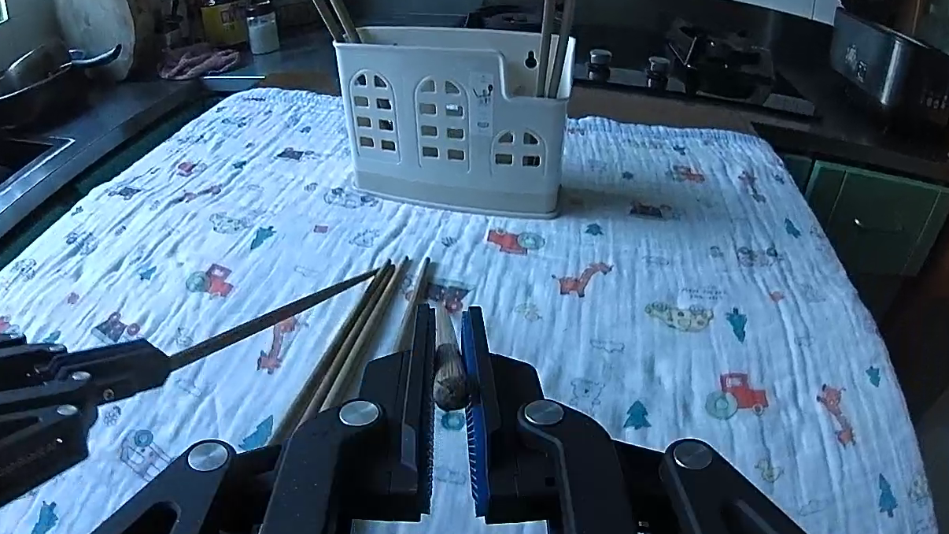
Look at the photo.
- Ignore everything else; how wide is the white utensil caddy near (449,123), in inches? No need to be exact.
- 7 inches.
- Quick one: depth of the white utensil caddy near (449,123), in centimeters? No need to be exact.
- 38 centimeters.
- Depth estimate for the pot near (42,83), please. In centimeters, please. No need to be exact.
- 69 centimeters.
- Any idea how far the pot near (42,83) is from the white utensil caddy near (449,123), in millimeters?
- 858 millimeters.
